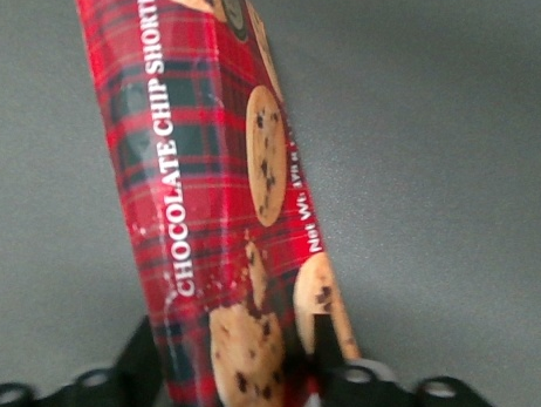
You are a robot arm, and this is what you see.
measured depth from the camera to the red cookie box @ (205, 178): 4.4 in
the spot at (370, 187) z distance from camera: 7.7 in
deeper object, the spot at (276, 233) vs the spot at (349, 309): the spot at (349, 309)
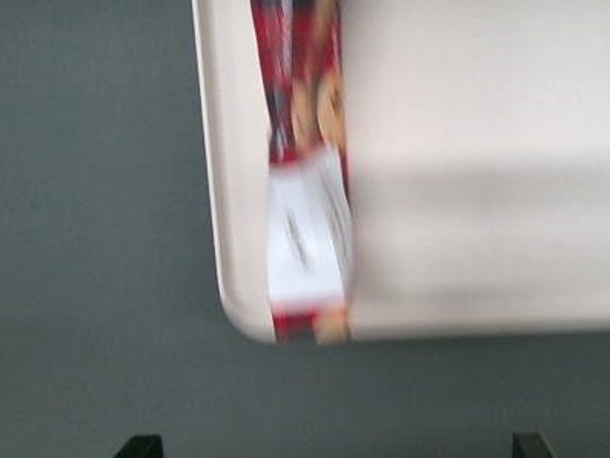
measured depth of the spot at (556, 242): 14.1 in
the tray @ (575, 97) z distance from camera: 13.4 in
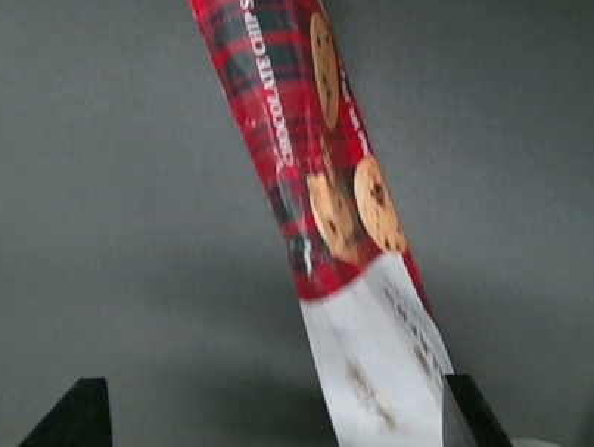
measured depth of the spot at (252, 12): 7.2 in
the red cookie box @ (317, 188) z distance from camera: 7.6 in
